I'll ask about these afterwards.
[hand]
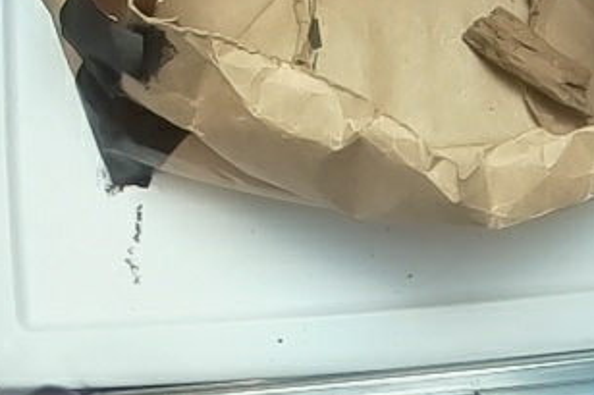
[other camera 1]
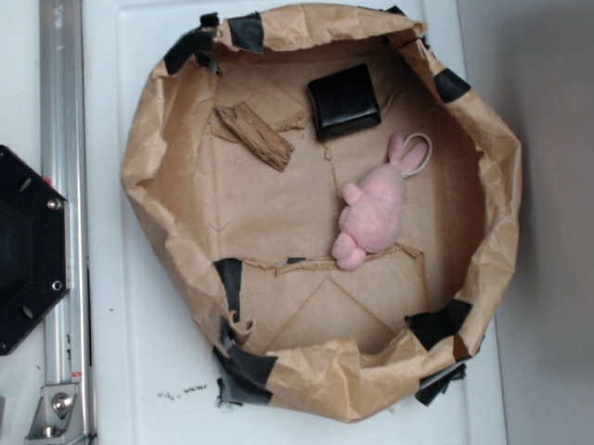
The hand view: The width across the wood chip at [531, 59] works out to 2.2 cm.
